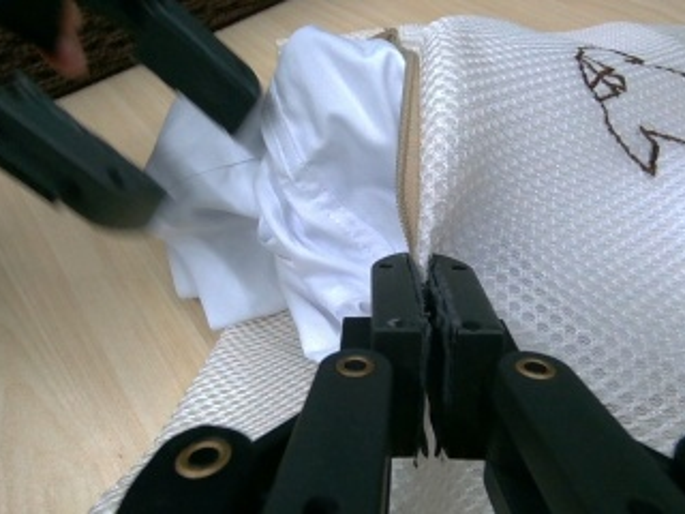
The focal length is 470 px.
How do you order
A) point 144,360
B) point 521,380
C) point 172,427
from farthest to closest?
1. point 144,360
2. point 172,427
3. point 521,380

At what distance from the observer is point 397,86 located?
0.416 feet

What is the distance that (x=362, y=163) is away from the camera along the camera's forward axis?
0.136 metres

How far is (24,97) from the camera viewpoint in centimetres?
11.4

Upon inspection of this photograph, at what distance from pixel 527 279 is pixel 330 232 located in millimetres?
62

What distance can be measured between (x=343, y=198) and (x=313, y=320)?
0.149ft

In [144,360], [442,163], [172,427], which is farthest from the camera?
[144,360]

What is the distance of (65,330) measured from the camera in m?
0.222

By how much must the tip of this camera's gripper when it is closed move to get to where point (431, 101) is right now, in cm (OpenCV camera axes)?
(0.6, -4.5, 0.3)

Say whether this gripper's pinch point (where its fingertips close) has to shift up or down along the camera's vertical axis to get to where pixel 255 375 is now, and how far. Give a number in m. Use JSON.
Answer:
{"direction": "down", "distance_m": 0.042}

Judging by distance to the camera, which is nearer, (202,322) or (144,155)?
(202,322)

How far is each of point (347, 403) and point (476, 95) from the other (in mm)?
97

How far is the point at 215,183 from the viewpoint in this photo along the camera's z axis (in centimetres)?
17.1

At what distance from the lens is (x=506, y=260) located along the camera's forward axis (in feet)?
0.453

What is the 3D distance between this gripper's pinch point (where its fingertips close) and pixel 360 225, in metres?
0.039

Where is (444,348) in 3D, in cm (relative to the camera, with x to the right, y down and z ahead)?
(1.7, 1.5, 7.8)

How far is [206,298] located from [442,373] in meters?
0.145

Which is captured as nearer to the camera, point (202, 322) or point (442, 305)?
point (442, 305)

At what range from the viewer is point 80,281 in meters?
0.238

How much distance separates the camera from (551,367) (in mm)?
65

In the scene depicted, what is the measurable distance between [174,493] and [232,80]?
12.8 cm

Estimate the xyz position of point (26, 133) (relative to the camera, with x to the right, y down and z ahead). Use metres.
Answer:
(-0.072, -0.028, 0.110)

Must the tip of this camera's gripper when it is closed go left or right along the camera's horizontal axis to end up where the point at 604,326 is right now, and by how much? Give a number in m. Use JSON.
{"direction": "right", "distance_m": 0.067}

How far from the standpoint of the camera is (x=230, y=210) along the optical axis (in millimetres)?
175

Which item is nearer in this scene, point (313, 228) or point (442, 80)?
point (442, 80)

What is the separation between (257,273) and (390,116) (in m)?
0.097

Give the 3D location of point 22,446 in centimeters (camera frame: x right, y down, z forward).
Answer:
(-12.6, 7.5, 19.1)
